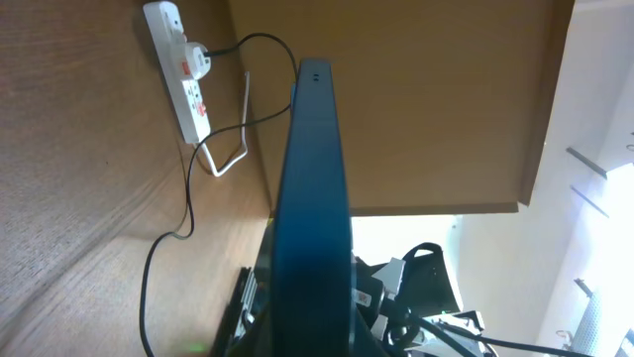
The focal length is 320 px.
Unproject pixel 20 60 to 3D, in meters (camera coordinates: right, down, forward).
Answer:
(-0.244, -0.097, 0.262)

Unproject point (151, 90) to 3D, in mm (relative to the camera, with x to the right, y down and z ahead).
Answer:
(-228, -121, 436)

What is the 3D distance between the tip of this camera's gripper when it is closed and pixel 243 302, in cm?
63.8

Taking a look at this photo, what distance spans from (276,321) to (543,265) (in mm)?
3819

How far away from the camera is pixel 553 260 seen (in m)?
3.05

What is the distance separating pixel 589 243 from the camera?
9.281 ft

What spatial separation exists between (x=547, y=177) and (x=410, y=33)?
2.65 m

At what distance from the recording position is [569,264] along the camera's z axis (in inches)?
119.37

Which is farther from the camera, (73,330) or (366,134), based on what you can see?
(366,134)

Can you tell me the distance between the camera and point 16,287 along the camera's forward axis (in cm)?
24.6

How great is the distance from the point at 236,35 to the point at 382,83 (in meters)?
0.40

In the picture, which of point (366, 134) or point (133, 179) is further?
point (366, 134)

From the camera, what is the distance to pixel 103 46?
0.35 metres

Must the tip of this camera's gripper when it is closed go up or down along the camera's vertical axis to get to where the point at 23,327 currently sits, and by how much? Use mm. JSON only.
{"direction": "down", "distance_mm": 82}

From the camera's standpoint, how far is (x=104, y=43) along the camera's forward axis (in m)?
0.36

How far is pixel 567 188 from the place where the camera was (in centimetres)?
275.4

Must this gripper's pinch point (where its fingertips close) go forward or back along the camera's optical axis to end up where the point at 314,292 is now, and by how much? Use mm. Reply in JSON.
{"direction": "back", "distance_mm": 33}

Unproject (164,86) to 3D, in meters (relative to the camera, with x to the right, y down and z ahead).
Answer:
(-0.226, -0.137, 0.473)

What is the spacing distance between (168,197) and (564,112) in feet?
9.94

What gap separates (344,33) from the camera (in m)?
0.78

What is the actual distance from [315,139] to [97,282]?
0.34 meters

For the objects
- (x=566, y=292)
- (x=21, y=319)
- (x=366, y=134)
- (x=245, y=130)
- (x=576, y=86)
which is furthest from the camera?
(x=566, y=292)

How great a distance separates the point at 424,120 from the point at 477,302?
3.21m

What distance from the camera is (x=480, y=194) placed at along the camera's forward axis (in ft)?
3.20

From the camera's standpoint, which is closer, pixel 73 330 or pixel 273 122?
pixel 73 330

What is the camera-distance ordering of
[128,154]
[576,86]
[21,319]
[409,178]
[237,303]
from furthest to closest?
[576,86] → [409,178] → [237,303] → [128,154] → [21,319]

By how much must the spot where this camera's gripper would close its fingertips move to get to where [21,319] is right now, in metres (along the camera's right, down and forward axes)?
(-0.229, 0.075, 0.152)
